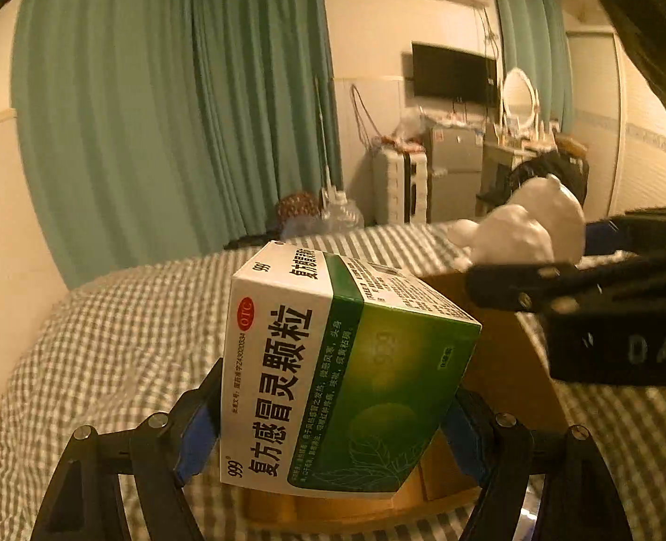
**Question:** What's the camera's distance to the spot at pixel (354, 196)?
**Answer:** 2.16 m

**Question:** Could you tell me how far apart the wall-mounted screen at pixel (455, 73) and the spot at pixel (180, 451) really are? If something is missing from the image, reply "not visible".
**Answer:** 2.38 m

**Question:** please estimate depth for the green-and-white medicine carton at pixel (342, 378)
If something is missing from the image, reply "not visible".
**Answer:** 0.09 m

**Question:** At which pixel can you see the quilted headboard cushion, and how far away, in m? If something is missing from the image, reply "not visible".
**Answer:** not visible

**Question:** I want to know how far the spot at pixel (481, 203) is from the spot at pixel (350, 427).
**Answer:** 1.65 m

